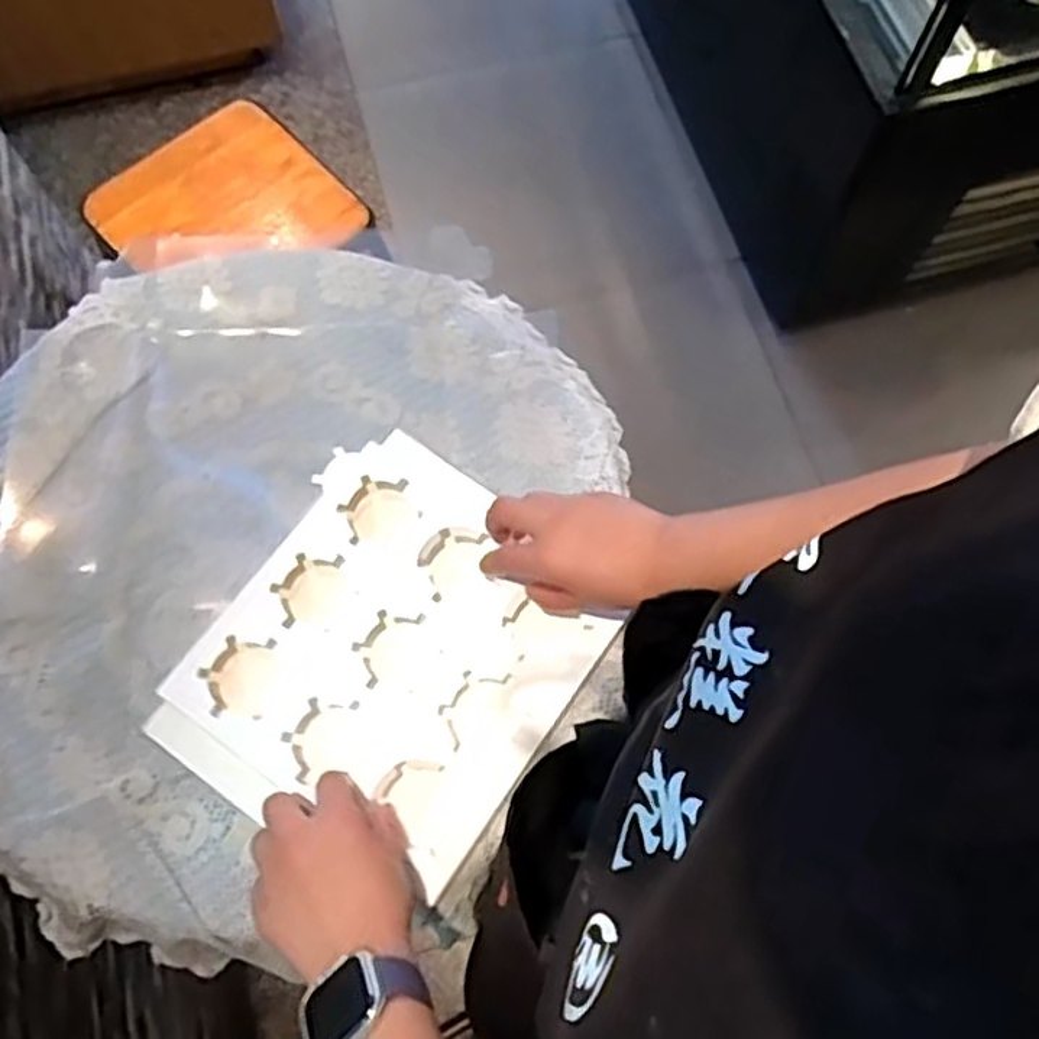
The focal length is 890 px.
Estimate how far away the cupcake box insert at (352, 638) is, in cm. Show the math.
Edge pixels: (491, 493), (246, 817)
Actual span ≈ 29.6 cm
Apparent span = √((491 − 246)² + (817 − 493)²) = 406 px
Distance = focal length × actual span / apparent span = 890 × 29.6 / 406 = 64.9 cm
